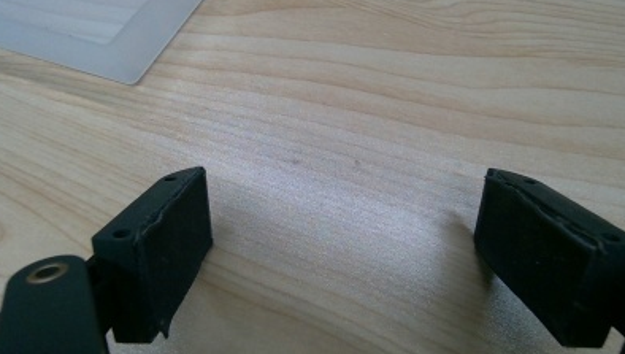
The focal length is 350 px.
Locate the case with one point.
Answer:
[89, 24]

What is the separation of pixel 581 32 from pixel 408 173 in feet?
0.339

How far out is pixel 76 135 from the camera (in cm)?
11.9

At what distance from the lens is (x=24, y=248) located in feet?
0.331

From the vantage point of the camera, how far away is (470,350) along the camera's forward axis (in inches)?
3.47

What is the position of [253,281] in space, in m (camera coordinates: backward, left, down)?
(-0.096, 0.017, 0.029)

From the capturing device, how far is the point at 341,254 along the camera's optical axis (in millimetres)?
100

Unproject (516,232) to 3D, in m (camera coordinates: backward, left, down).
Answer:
(-0.074, -0.044, 0.012)

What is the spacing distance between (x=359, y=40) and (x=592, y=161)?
93 mm

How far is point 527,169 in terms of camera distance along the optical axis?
4.40 inches

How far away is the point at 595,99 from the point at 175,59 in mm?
159

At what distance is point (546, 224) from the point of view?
0.066 metres

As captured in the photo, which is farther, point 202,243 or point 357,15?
point 357,15

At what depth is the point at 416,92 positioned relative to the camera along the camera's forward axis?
0.415 ft

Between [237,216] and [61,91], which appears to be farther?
[61,91]

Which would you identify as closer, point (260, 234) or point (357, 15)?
point (260, 234)

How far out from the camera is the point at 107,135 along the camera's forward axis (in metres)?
0.119

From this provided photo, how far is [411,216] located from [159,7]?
0.448 feet
